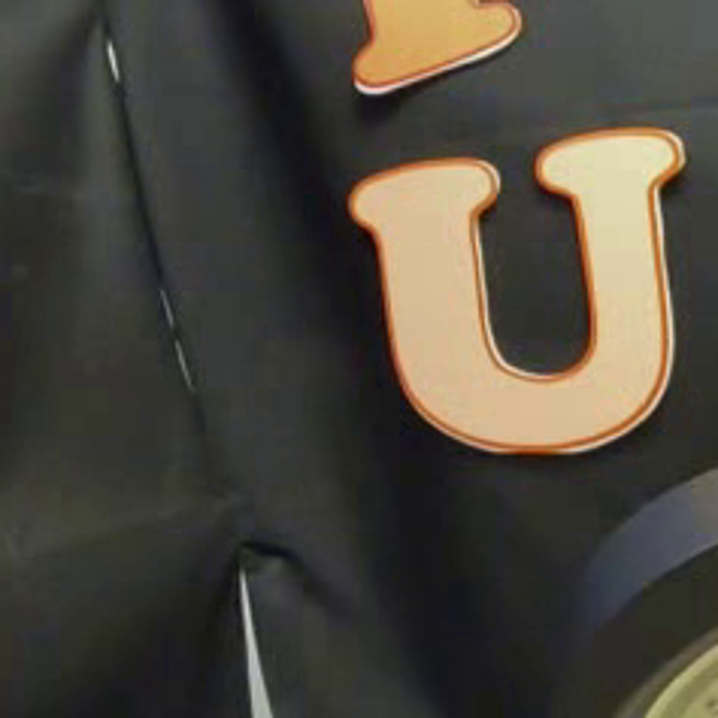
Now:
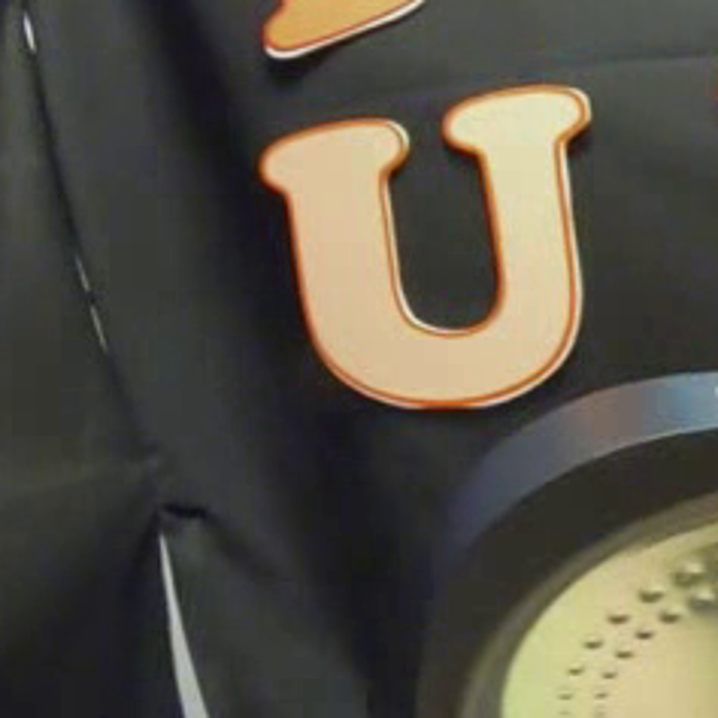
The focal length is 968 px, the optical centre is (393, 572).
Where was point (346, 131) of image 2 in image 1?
[437, 170]
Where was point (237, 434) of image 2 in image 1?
[322, 474]
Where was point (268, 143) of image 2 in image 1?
[357, 181]
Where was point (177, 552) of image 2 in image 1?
[257, 590]
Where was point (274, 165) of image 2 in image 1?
[363, 203]
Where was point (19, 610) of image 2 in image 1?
[101, 644]
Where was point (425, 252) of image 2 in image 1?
[517, 295]
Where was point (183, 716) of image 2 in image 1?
out of view
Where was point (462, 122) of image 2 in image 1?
[554, 164]
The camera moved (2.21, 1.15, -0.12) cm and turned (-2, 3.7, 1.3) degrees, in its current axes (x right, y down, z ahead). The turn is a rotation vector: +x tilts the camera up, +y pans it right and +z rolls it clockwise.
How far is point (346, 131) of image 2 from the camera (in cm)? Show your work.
Same point in image 1: (437, 170)
Lens distortion: too large to triangulate
Depth ~ 79.6 cm
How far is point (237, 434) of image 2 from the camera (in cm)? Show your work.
Same point in image 1: (322, 474)
Lens distortion: too large to triangulate
Depth ~ 98.3 cm
